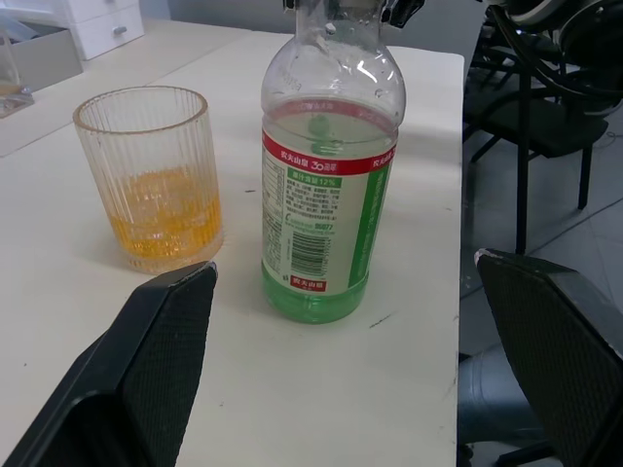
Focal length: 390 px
The additional distance from the camera to the point at (x=296, y=309), beyond the point at (x=294, y=200), is 3.8 centimeters.
The segment joining the point at (x=436, y=179) and the yellow-orange liquid located at (x=166, y=208) has a length of 22.8 centimeters.
In camera coordinates, the yellow-orange liquid located at (x=166, y=208) has a depth of 21.9 centimeters.
Of the point at (x=318, y=228) and the point at (x=235, y=315), the shallower in depth is the point at (x=318, y=228).
The depth of the point at (x=47, y=420) is 5.5 centimeters.
Looking through the camera, the point at (x=409, y=409) is about 17.6 centimeters away.
